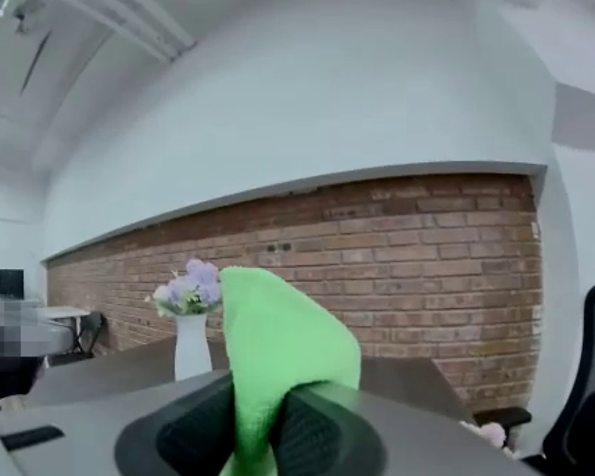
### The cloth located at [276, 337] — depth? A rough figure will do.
9 cm

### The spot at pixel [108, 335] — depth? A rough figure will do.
120 cm

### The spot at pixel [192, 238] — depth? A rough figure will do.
106 cm

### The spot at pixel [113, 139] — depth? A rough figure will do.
136 cm

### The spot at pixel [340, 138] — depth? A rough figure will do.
76 cm

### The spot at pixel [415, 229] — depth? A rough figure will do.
76 cm

